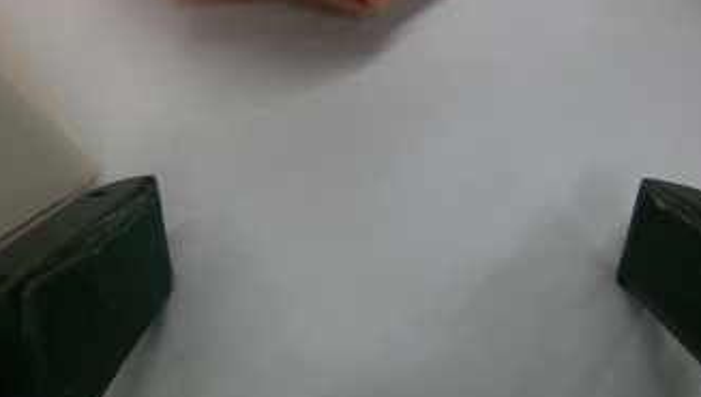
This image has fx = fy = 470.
Q1. Between the spot at [476, 230] and the spot at [153, 39], which is nearer the lens? Answer in a sentence.
A1. Between the spot at [153, 39] and the spot at [476, 230], the one closer to the camera is the spot at [476, 230].

Q2. Roughly how far is the spot at [667, 350] from the spot at [476, 230] in the actual scene? Answer in a sentence.
A2. The spot at [667, 350] and the spot at [476, 230] sit about 42 mm from each other.

Q3. Tell me if the spot at [667, 350] is nearer to the camera than 50 mm. Yes or no?
A3. no

Q4. At what distance from the camera does the spot at [382, 5] appear? Answer in a sentence.
A4. From where the picture was taken, the spot at [382, 5] is about 117 mm away.

